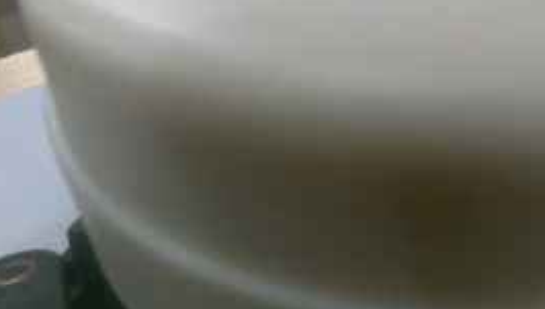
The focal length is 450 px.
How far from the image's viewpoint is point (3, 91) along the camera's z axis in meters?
0.303

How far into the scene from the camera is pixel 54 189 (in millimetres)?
190

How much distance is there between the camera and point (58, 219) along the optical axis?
6.98 inches

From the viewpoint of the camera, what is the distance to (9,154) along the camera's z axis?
0.211 meters

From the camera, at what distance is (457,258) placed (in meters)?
0.048

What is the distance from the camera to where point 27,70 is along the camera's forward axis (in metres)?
0.322
